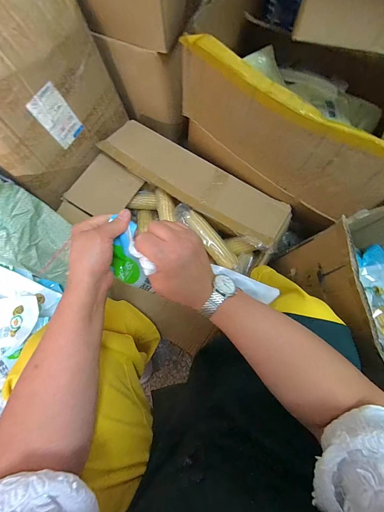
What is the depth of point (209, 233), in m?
0.662
